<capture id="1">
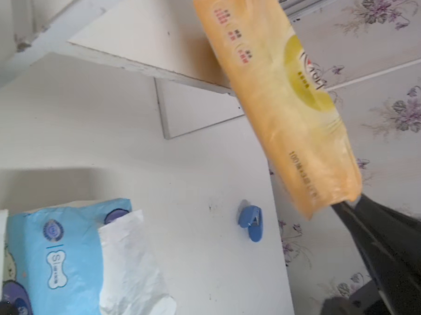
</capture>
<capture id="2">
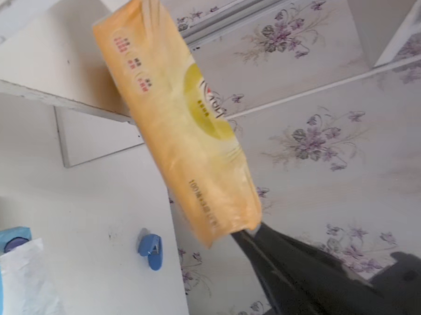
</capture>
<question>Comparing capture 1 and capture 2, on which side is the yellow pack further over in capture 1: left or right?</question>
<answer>right</answer>
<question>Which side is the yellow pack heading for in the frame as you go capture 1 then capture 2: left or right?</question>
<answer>left</answer>
